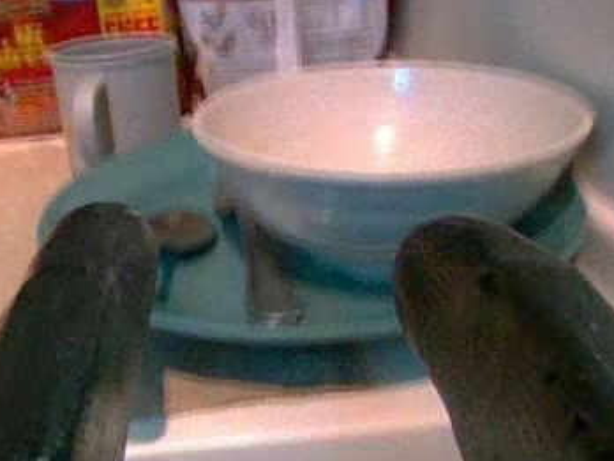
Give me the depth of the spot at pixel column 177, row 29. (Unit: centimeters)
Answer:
about 53.9 centimeters
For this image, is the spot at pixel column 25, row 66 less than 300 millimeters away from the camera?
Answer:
no
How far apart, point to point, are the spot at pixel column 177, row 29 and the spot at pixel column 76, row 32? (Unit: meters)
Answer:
about 0.076 meters
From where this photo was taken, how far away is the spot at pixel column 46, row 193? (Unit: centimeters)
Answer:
about 43.2 centimeters
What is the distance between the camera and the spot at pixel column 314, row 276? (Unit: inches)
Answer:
about 11.6 inches
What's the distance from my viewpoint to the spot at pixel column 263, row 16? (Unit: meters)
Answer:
about 0.512 meters
